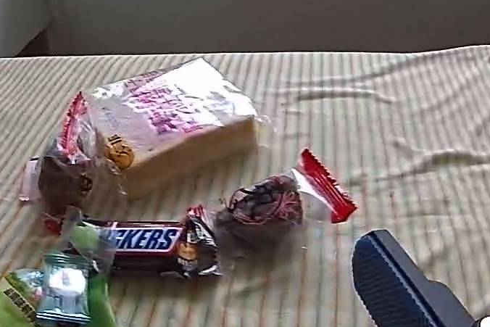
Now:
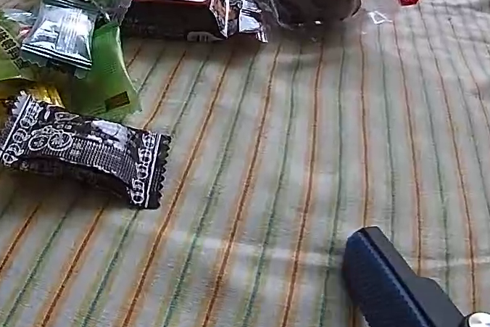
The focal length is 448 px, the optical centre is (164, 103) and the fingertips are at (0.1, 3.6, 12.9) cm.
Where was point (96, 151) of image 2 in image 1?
out of view
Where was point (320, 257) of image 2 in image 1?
out of view
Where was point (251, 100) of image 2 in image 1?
out of view
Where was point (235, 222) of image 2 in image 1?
out of view
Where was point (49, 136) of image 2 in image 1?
out of view
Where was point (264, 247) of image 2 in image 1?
out of view
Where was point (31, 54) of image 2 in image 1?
[45, 320]
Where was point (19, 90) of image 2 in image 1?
out of view
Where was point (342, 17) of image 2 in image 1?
[287, 232]
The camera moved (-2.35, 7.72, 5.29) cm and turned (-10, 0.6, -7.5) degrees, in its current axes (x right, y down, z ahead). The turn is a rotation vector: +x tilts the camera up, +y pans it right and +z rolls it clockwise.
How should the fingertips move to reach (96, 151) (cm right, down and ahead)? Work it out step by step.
Match in image 1: out of view, so can't triangulate
Depth ≈ 12.8 cm
Right of the camera = (x - centre x) · depth / focal length = (96 - 164) · 12.8 / 448 = -1.9 cm
Down from the camera = (y - centre y) · depth / focal length = (151 - 103) · 12.8 / 448 = 1.4 cm
From the fingertips = (right, down, depth) - fingertips = (-1.9, 1.4, 12.8) - (0.1, 3.6, 12.9) = (-2.0, -2.2, -0.1) cm
Is that point where the fingertips would close? no
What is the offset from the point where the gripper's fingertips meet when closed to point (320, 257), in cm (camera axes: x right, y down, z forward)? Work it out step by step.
Match in image 1: out of view, so can't triangulate
Depth ≈ 11.1 cm
Right of the camera ≈ 4.2 cm
Down from the camera ≈ 4.2 cm
From the fingertips = (right, down, depth) - fingertips = (4.2, 4.2, 11.1) - (0.1, 3.6, 12.9) = (4.1, 0.6, -1.8) cm
Is that point where the fingertips would close? maybe
